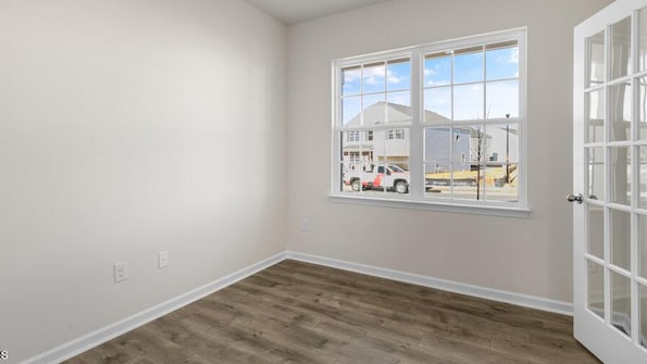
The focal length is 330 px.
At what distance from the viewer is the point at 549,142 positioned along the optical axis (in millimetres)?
2530

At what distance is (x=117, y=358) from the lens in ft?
6.50

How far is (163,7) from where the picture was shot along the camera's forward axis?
2.45 meters

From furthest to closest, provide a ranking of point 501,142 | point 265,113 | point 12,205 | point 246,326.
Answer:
1. point 265,113
2. point 501,142
3. point 246,326
4. point 12,205

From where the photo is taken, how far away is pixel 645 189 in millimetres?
1687

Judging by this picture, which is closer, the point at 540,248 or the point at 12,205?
the point at 12,205

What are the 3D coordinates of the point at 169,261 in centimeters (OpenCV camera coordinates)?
(-120, 62, 258)

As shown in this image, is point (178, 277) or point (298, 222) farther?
point (298, 222)

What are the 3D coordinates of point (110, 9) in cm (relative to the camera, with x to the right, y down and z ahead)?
(-138, -112, 212)

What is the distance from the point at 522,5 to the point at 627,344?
239 cm

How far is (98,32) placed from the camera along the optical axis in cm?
206

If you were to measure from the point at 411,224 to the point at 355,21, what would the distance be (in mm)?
2109

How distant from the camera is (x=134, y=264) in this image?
2.34 meters

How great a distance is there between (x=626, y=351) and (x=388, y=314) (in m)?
1.34

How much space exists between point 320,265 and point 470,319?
1.64 meters

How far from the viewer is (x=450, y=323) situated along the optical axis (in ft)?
7.83

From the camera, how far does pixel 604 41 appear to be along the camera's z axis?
75.4 inches

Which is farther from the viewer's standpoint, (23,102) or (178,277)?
(178,277)

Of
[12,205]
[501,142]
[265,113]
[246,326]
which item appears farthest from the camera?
[265,113]

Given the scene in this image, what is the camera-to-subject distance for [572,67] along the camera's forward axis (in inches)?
95.9

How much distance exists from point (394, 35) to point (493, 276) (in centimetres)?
235

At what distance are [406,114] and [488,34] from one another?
0.94 metres

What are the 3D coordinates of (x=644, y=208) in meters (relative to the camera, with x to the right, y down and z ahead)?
(1.62, 0.13, 1.68)
